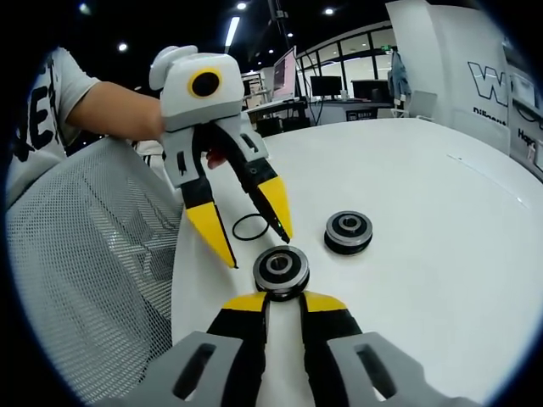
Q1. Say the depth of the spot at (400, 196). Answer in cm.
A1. 19

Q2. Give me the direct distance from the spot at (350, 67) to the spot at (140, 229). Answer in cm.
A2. 417

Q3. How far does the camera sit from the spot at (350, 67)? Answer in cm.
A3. 263

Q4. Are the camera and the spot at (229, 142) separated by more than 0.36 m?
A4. No.

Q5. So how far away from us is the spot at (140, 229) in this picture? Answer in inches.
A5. 7

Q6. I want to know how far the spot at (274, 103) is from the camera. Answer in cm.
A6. 62

